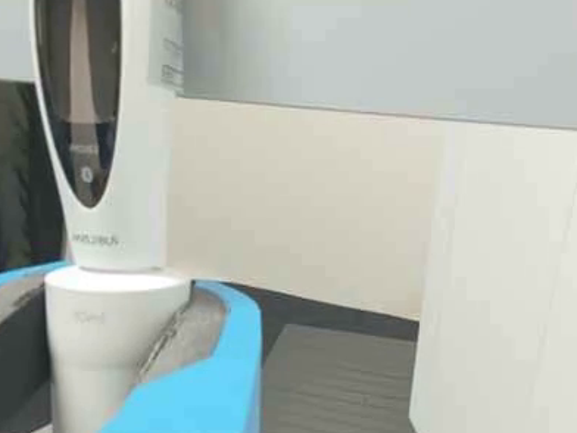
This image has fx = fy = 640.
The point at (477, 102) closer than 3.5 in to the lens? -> No.
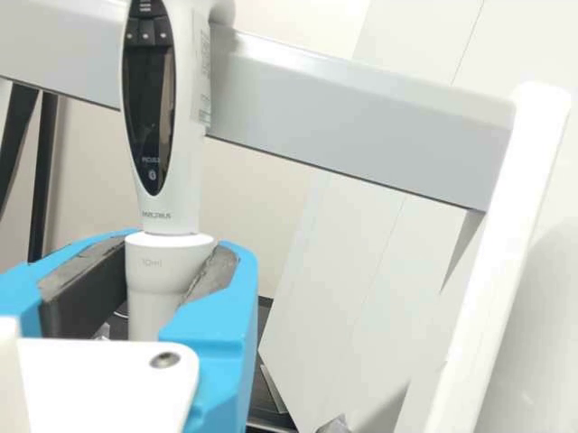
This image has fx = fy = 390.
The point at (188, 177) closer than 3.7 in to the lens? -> No.
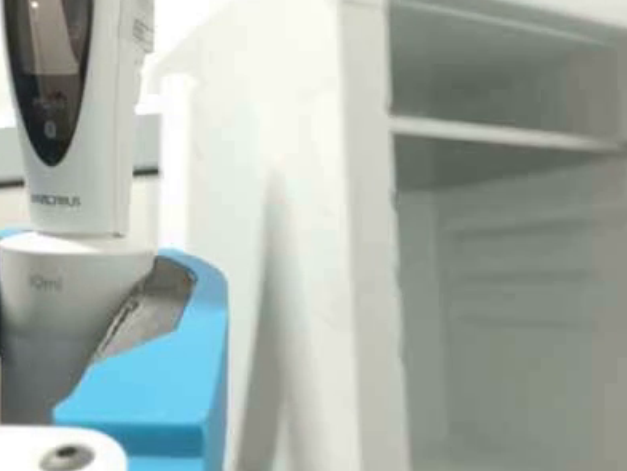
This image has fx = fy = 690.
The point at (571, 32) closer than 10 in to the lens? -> No.
